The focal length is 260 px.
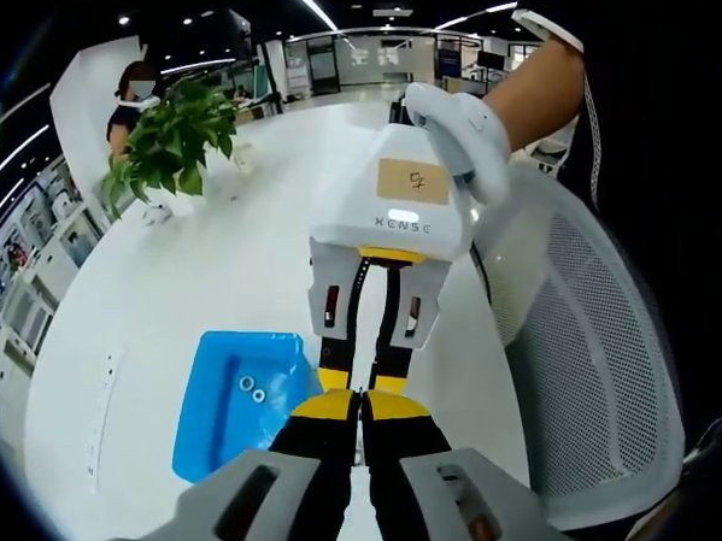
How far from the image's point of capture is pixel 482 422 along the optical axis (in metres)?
0.199

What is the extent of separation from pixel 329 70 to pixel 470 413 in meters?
6.160

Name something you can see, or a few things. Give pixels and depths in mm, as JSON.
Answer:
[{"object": "container", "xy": [215, 407], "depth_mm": 218}]

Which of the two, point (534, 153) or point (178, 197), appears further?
point (534, 153)

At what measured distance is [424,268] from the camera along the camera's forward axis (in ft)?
0.488

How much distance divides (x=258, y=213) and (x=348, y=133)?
542mm

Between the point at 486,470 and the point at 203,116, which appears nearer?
the point at 486,470

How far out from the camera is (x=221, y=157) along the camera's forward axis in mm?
867

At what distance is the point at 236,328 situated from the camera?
0.996 feet

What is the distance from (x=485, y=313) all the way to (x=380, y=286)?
0.464 feet

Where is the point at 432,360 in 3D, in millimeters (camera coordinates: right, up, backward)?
(77, -97, -255)

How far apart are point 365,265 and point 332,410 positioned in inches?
3.56

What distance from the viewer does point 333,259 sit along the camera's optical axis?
15.1cm

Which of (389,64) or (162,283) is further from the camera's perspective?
(389,64)

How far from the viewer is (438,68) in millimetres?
4048

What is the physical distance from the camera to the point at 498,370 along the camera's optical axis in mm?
235

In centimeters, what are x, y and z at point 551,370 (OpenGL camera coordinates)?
(22.6, -11.7, -22.1)

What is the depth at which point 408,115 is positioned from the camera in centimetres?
11.3
